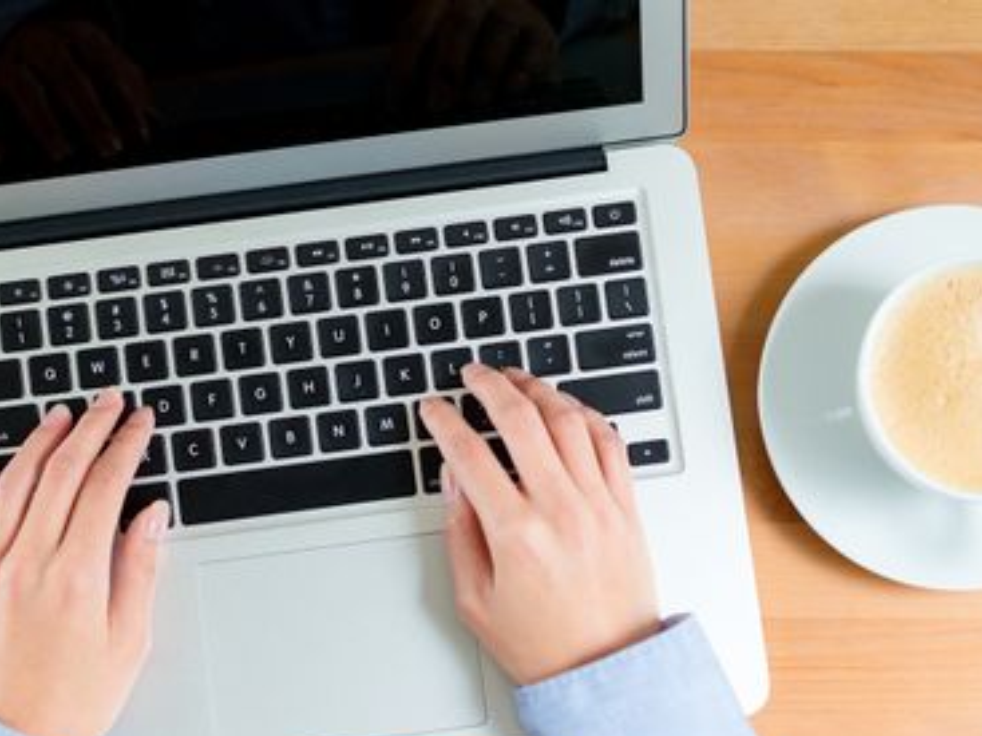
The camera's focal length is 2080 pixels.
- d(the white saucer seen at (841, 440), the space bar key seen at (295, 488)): 21 cm
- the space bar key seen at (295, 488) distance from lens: 80 cm
